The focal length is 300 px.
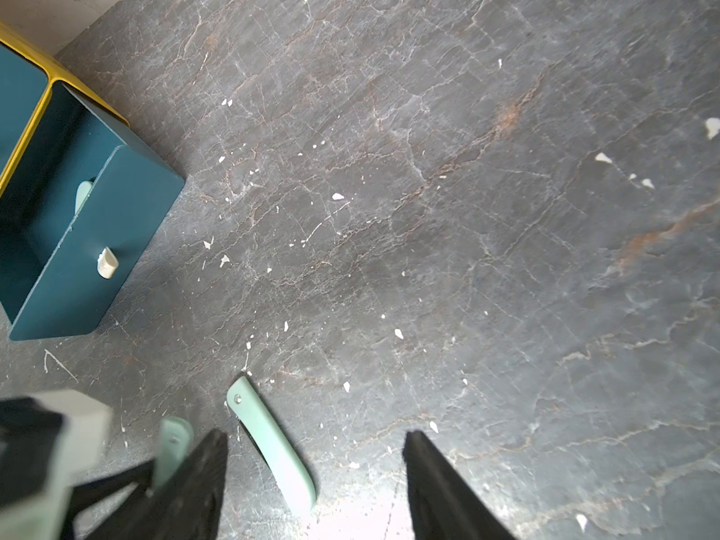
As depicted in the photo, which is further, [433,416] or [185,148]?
[185,148]

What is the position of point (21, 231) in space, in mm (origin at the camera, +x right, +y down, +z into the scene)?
(-400, -43, 306)

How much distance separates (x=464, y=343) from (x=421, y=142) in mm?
132

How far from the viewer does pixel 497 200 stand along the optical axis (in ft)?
0.68

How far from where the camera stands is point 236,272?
0.25 m

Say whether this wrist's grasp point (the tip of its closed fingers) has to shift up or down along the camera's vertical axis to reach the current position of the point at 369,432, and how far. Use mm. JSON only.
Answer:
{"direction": "down", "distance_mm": 51}

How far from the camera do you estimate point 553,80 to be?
21.1 cm

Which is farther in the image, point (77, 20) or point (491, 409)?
point (77, 20)

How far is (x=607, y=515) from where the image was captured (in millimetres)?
176

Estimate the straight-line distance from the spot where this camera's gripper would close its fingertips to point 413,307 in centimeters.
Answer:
12.9

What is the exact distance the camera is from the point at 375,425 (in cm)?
20.6

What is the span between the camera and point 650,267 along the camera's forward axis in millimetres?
187

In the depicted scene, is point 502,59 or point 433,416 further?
point 502,59

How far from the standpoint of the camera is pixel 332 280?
0.23m

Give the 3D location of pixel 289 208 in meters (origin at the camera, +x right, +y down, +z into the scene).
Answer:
(-0.059, -0.047, 0.243)

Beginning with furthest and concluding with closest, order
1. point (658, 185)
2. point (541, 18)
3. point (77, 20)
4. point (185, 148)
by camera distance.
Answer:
point (77, 20)
point (185, 148)
point (541, 18)
point (658, 185)

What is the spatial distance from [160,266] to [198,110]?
14.8cm

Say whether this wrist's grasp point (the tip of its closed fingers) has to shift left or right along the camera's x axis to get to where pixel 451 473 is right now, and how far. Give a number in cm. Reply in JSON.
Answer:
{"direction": "right", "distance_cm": 3.4}

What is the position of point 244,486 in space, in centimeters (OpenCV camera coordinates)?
(-8.9, 15.3, 21.9)

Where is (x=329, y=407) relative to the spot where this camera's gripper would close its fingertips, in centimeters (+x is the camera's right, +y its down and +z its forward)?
(-1.0, 4.0, 12.0)

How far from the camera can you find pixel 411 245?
0.711 ft

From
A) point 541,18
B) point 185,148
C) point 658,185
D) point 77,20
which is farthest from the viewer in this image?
point 77,20

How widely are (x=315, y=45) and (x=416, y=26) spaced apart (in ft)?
0.27

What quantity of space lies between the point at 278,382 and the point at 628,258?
22.9 centimetres

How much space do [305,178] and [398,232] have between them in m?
0.09

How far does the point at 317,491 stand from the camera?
0.21m

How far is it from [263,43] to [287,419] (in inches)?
12.06
